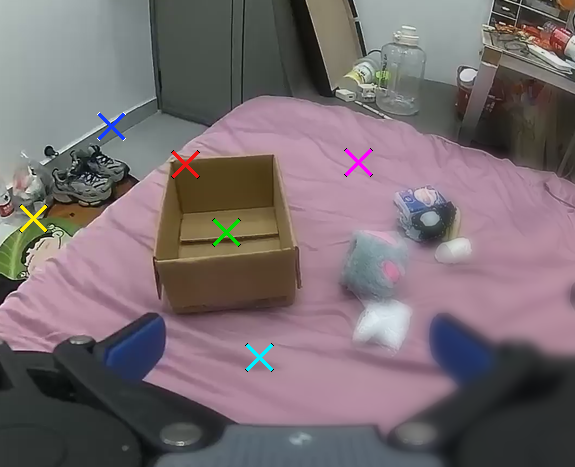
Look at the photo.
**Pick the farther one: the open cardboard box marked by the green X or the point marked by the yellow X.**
The point marked by the yellow X

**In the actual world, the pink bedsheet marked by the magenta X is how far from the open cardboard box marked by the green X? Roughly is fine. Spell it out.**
Thirty centimetres

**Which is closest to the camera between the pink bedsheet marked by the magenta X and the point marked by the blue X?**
The pink bedsheet marked by the magenta X

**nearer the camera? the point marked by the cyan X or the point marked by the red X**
The point marked by the cyan X

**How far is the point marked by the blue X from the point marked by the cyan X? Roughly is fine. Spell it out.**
One hundred fifty-eight centimetres

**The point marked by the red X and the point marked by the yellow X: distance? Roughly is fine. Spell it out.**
One hundred four centimetres

